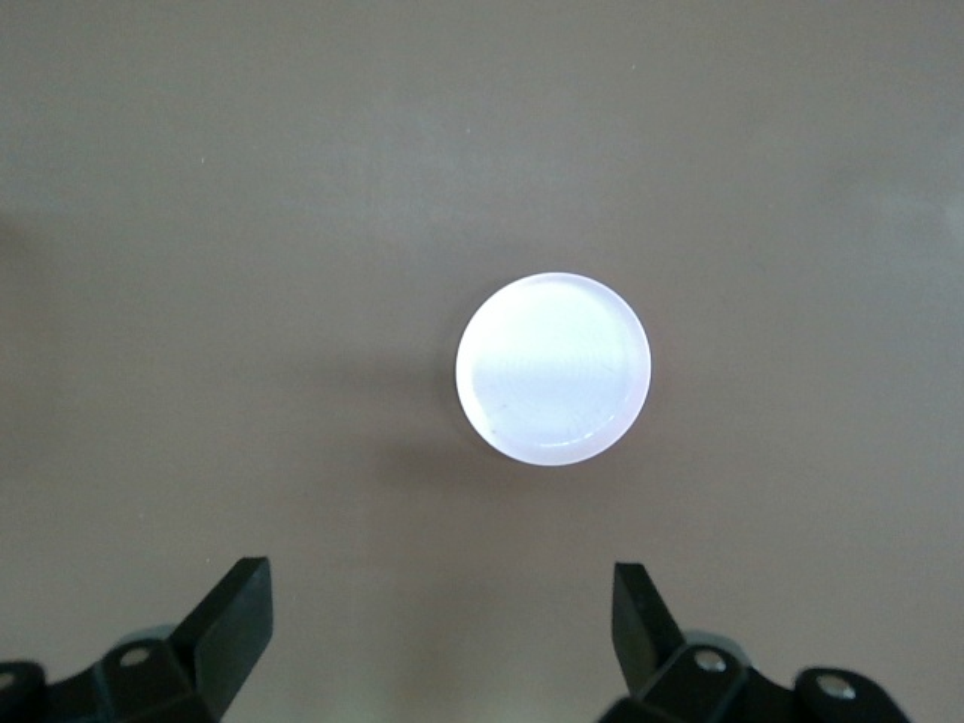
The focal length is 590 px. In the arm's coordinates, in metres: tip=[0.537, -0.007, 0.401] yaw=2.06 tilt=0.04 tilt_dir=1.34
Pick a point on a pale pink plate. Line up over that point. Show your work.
Pale pink plate: at (553, 369)
Spot straight below the gripper: (456, 367)
Error right in the picture ≈ 0.094 m
Error up in the picture ≈ -0.006 m
Picture right, in the arm's axes = (cos(yaw), sin(yaw)) = (cos(2.06), sin(2.06)) = (-0.470, 0.883)
Picture up, in the arm's axes = (-sin(yaw), cos(yaw)) = (-0.883, -0.470)
Move = error right × picture right + error up × picture up = 0.094 × (-0.470, 0.883) + (-0.006) × (-0.883, -0.470) = (-0.039, 0.086) m
Goal = tip + move = (0.537, -0.007) + (-0.039, 0.086) = (0.498, 0.079) m
Distance to move = √((-0.039)² + 0.086²) = 0.094 m
Already lined up (within 0.02 m)? 0.094 ≥ 0.02, so no
